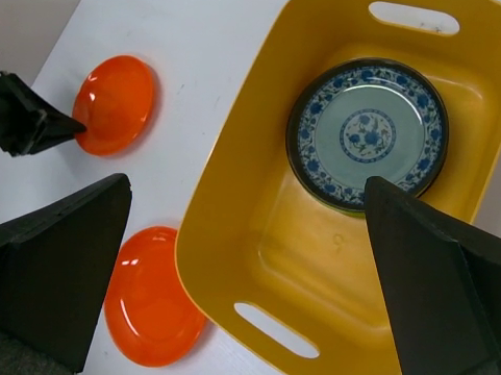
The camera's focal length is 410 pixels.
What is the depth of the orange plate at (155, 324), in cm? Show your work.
Real span ≈ 14.7 cm
Edges: (129, 240), (170, 363)
Span in the image = √((170 - 129)² + (363 - 240)²) = 130 px
Depth = focal length · real span / span in the image = 410 · 14.7 / 130 = 46.4 cm
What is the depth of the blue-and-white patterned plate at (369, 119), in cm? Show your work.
Real span ≈ 15.1 cm
Edges: (288, 157), (445, 109)
Span in the image = √((445 - 288)² + (157 - 109)²) = 164 px
Depth = focal length · real span / span in the image = 410 · 15.1 / 164 = 37.8 cm
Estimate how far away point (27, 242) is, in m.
0.086
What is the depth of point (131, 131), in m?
0.557
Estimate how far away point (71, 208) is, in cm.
10.6
